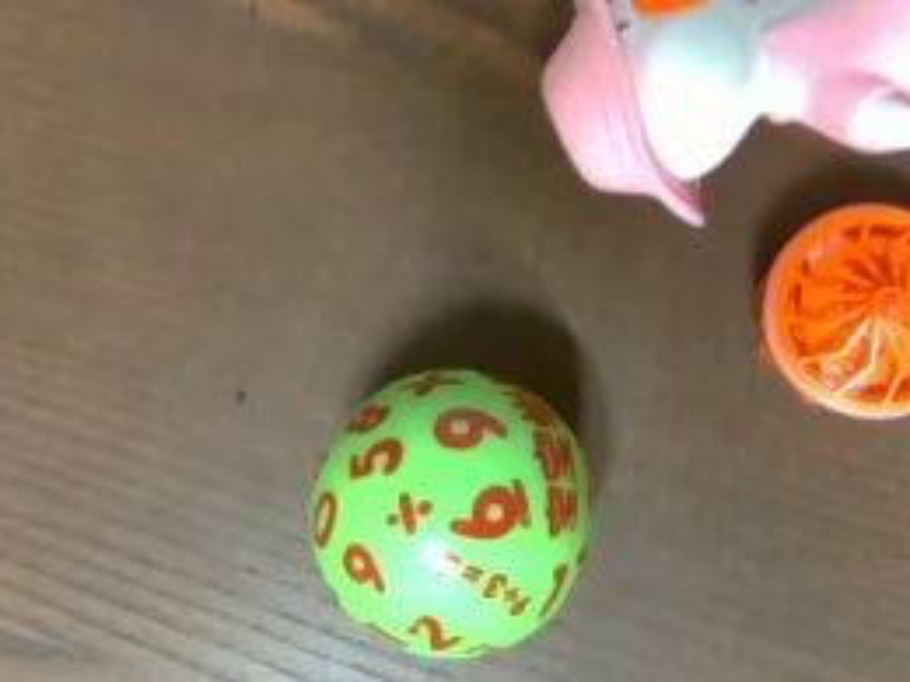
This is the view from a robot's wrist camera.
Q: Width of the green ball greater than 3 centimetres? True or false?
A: true
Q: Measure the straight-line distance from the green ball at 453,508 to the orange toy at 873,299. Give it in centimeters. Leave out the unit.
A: 11.7
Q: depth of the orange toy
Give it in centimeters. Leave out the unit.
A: 27.4
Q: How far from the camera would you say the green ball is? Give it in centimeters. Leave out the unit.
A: 23.8
